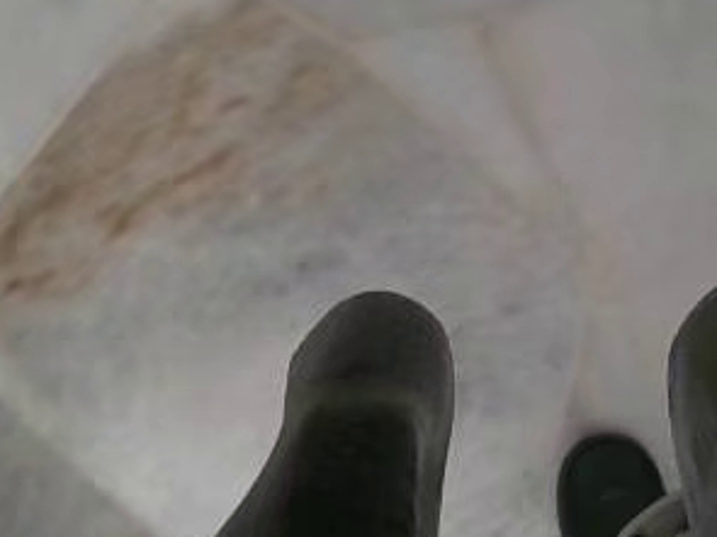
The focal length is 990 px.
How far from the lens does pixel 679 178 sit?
58.6 centimetres

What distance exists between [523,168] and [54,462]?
349 millimetres

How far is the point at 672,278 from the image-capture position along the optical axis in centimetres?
58.7

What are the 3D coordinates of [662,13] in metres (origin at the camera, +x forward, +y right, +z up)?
(0.588, 0.188, 0.158)

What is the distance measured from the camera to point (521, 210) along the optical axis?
23.64 inches

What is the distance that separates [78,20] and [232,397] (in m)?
0.254

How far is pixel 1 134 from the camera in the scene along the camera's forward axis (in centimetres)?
64.6

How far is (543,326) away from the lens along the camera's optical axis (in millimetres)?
599

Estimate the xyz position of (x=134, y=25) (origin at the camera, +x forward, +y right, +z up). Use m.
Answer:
(0.633, -0.137, 0.151)

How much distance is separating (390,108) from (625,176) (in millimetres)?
152

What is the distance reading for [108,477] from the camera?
0.637 meters

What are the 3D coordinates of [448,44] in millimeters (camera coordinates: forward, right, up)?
(606, 57, 138)

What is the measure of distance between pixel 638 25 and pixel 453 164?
14.3 cm

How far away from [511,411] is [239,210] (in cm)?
21.2

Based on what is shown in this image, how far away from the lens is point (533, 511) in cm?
59.9

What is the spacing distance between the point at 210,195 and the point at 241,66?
8.3 cm

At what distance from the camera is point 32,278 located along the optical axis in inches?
25.37

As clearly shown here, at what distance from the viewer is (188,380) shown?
63.1cm
